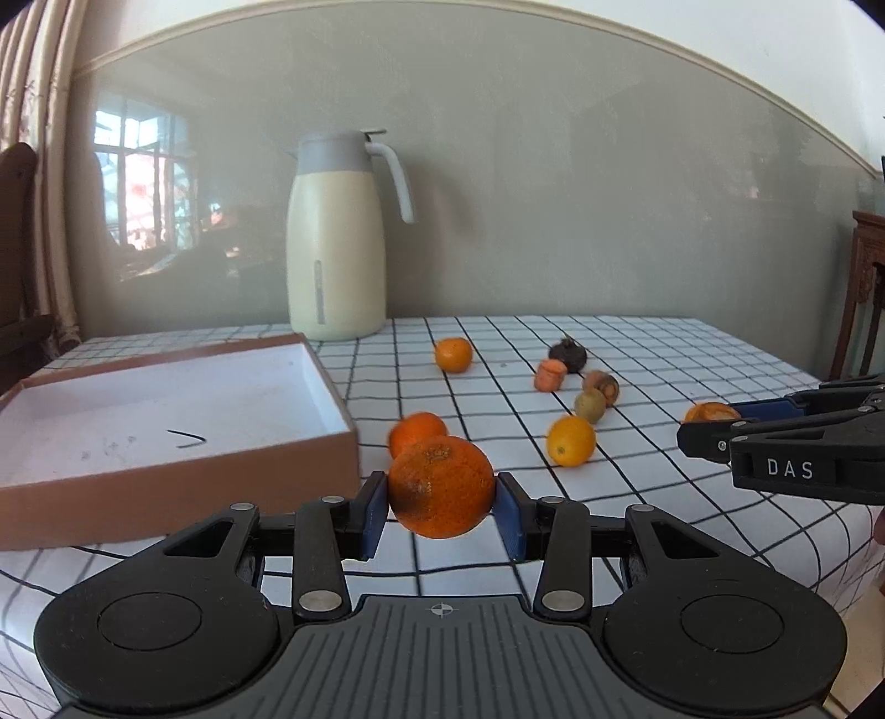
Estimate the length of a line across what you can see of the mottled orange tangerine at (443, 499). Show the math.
Physical span ~ 3.5 cm
Endpoints: (434, 437), (449, 538)
Apparent span = sqrt((449 - 434)**2 + (538 - 437)**2) = 102 px
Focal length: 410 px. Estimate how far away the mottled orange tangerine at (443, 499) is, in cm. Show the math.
Distance from the camera = focal length * physical span / apparent span = 410 * 3.5 / 102 = 14.1 cm
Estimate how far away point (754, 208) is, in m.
0.654
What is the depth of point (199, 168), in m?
0.524
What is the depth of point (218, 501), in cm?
19.6
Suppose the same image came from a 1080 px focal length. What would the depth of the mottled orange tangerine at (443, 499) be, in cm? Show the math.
Distance from the camera = focal length * physical span / apparent span = 1080 * 3.5 / 102 = 37.1 cm
